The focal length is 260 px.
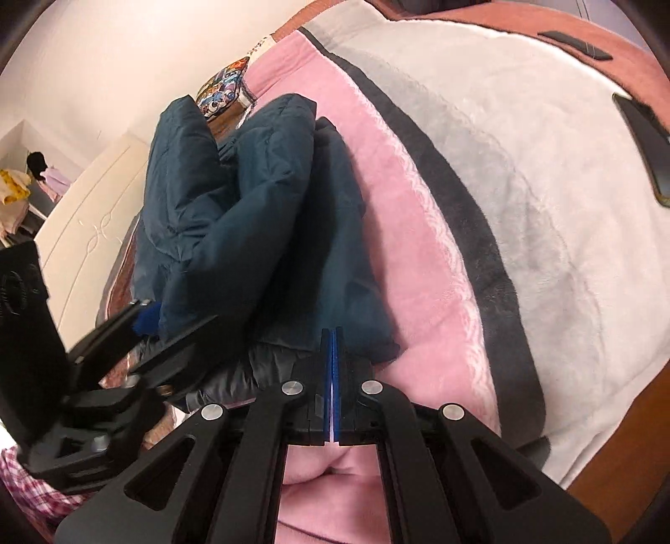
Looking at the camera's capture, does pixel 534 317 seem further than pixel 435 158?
No

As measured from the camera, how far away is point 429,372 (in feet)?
0.45

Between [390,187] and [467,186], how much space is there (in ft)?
0.23

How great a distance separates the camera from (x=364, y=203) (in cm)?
22.3

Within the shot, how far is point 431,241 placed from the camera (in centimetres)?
17.5

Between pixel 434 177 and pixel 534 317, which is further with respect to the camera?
pixel 434 177

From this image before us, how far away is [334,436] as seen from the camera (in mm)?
63

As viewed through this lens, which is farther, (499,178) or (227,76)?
(227,76)

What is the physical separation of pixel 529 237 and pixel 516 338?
0.07m

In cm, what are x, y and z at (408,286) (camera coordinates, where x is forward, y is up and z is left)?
(17.2, -0.8, -5.1)

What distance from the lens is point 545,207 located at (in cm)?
13.4

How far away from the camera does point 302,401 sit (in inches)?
2.86

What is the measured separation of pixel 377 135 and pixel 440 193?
13.0cm

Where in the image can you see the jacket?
[251,218]

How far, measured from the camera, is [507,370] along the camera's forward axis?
0.369 feet

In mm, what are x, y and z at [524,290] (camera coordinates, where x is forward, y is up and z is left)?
(126, -10, -116)

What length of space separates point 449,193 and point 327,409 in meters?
0.18

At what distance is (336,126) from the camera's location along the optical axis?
0.33 m
